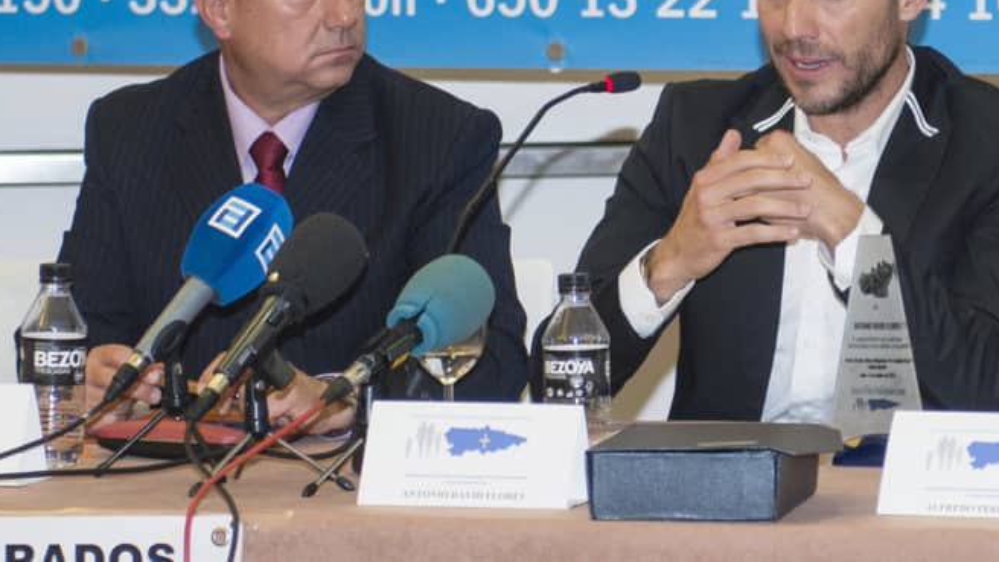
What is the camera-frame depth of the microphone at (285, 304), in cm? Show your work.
Edges: (347, 219), (196, 421)
Physical span across the view ≈ 23.3 cm
Span in the image = √((347 − 196)² + (421 − 219)²) = 252 px
Focal length ≈ 4360 px
Depth = focal length × physical span / span in the image = 4360 × 23.3 / 252 = 403.1 cm
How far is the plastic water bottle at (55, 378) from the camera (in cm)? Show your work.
Edges: (50, 263), (50, 467)
Physical span across the view ≈ 20.7 cm
Span in the image = 467 − 263 = 204 px
Depth = focal length × physical span / span in the image = 4360 × 20.7 / 204 = 442.4 cm
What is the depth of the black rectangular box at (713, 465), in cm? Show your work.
Edges: (585, 454), (833, 454)
Physical span across the view ≈ 22.4 cm
Span in the image = 833 − 585 = 248 px
Depth = focal length × physical span / span in the image = 4360 × 22.4 / 248 = 393.8 cm
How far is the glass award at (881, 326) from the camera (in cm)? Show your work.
Edges: (876, 234), (876, 435)
Physical span across the view ≈ 20.1 cm
Span in the image = 435 − 234 = 201 px
Depth = focal length × physical span / span in the image = 4360 × 20.1 / 201 = 436.0 cm
